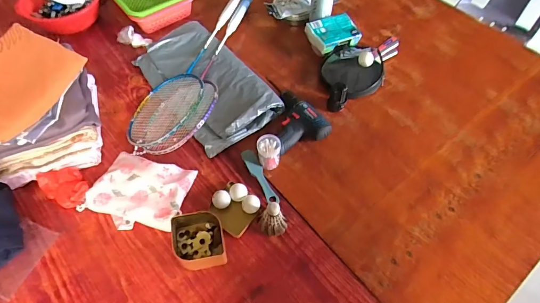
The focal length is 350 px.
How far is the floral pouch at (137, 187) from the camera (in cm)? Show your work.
Edges: (100, 177), (181, 212)
True span: about 19.5 cm
Apparent span = sqrt((181 - 100)^2 + (212 - 177)^2) = 88 px
Depth = focal length * true span / apparent span = 350 * 19.5 / 88 = 77.6 cm
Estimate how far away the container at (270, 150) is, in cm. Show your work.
Edges: (268, 134), (268, 170)
True span: about 8.5 cm
Apparent span = 170 - 134 = 36 px
Depth = focal length * true span / apparent span = 350 * 8.5 / 36 = 82.6 cm
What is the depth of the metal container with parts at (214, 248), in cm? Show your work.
Edges: (199, 211), (199, 270)
True span: about 11.9 cm
Apparent span = 270 - 211 = 59 px
Depth = focal length * true span / apparent span = 350 * 11.9 / 59 = 70.6 cm
